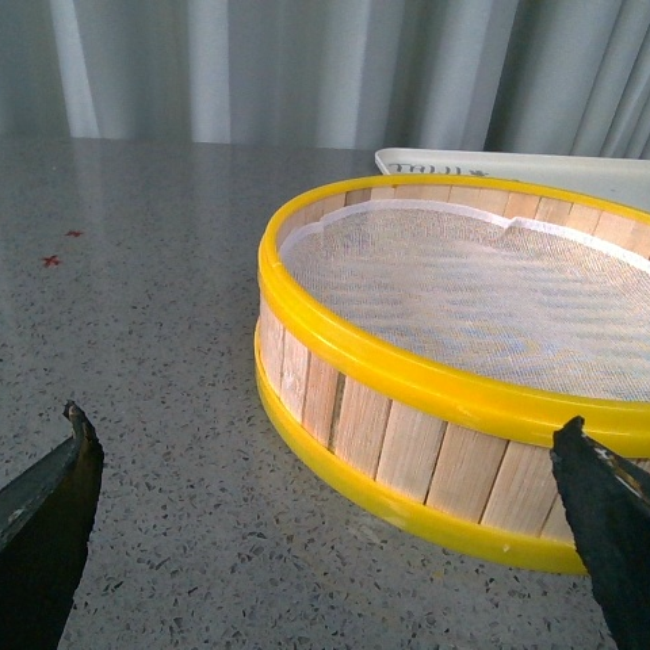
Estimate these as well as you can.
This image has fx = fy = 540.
The remaining forward travel before the fingers are even with the steamer located at 492,393 is 0.045 meters.
Relative to the end effector, the steamer located at 492,393 falls on the right.
